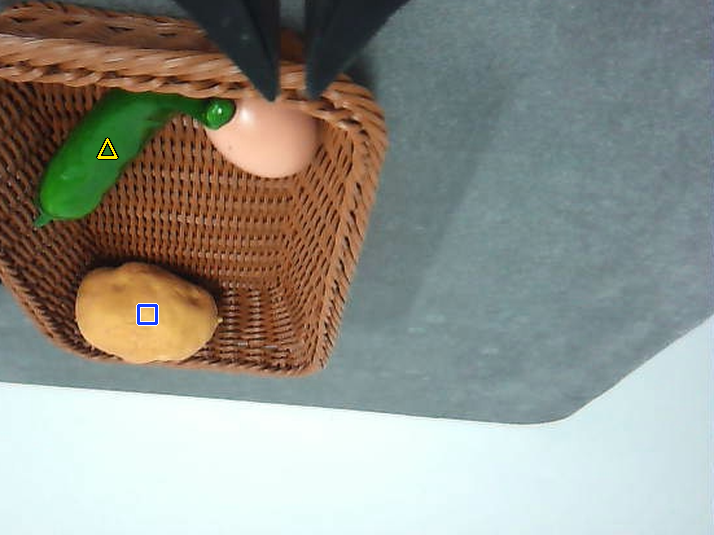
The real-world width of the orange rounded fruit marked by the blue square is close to 9.1 centimeters.
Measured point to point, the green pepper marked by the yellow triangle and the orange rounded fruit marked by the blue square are 13.8 centimeters apart.
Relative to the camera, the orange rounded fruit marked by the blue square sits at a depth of 37.4 centimeters.
